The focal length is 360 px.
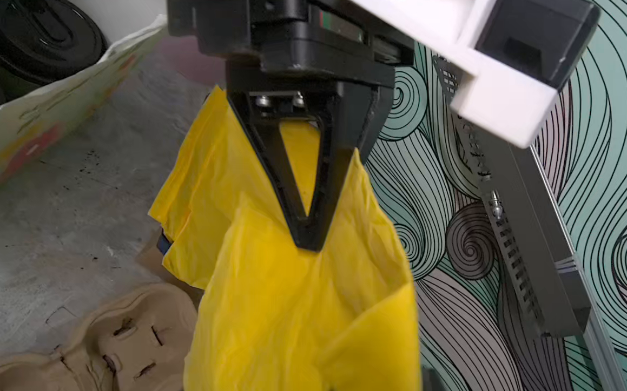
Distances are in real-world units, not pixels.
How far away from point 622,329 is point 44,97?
0.69m

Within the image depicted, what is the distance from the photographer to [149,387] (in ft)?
1.33

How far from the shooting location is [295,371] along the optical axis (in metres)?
0.13

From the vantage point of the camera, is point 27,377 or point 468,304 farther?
point 468,304

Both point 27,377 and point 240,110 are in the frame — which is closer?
point 240,110

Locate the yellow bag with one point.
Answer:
[279,339]

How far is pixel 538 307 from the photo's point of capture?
42.9 centimetres

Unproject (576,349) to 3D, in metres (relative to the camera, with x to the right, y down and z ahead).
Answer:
(0.415, 0.230, 0.516)

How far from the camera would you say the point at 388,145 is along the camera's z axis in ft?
2.45

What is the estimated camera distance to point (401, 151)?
0.73 metres

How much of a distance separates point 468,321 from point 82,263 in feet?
1.92

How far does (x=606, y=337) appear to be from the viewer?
46.6 centimetres

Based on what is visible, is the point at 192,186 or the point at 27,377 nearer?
the point at 27,377

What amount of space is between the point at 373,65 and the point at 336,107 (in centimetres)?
2.6

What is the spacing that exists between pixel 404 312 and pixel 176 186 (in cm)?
40.2

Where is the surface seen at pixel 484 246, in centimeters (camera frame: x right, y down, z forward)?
(31.0, 8.7, 61.7)

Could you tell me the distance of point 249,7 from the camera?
0.13 meters

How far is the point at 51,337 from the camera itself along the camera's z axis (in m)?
0.42
